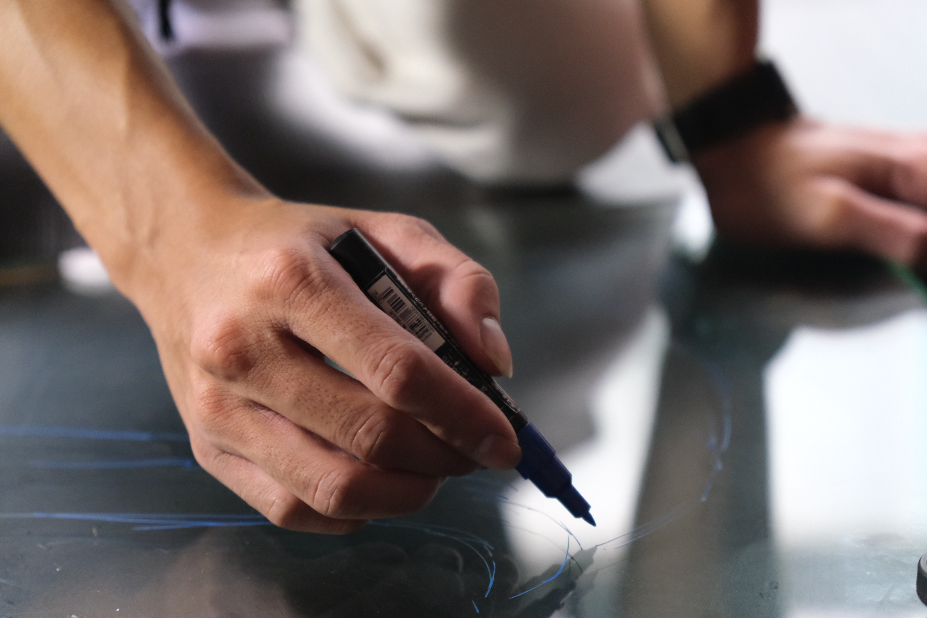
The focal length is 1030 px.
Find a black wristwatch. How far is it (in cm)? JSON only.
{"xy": [726, 112], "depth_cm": 53.7}
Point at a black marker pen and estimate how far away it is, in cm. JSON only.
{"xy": [459, 362], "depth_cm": 30.9}
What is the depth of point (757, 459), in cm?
35.1
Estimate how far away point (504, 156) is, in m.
0.619
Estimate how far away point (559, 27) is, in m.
0.589
